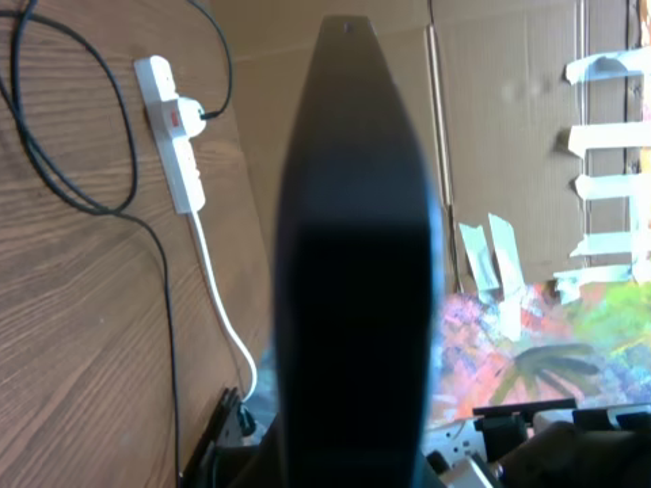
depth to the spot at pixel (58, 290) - 38 cm.
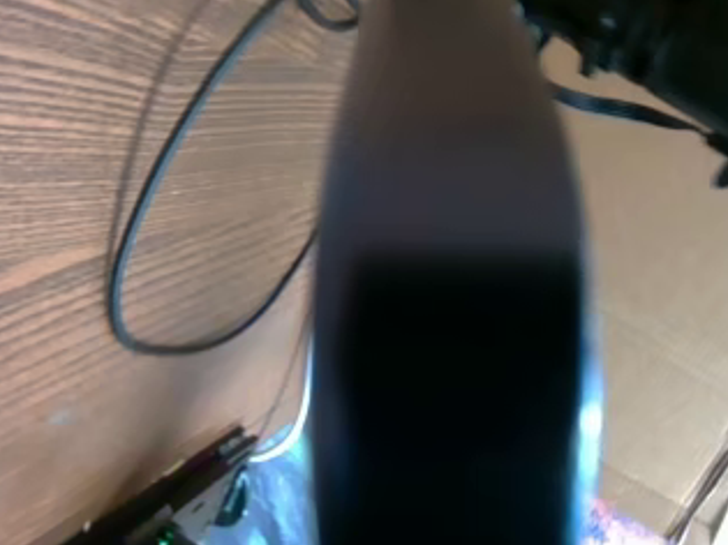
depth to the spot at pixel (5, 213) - 26 cm.
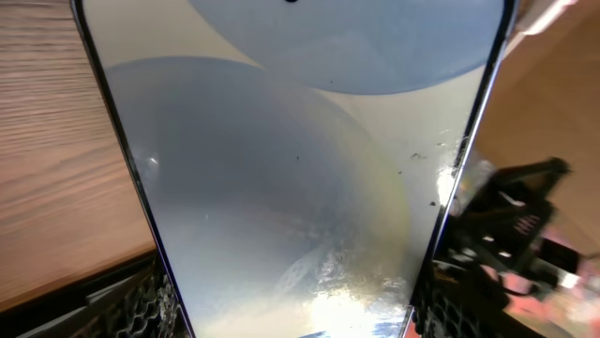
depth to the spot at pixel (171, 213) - 7 cm.
